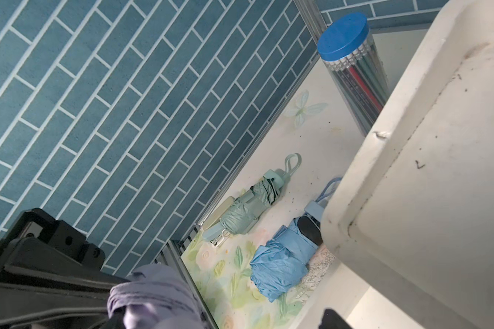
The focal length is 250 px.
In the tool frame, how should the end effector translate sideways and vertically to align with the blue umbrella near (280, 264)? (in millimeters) The gripper should go 108 millimeters to the right and 224 millimeters down.
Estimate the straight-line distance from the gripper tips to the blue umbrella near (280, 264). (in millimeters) It's 359 millimeters.
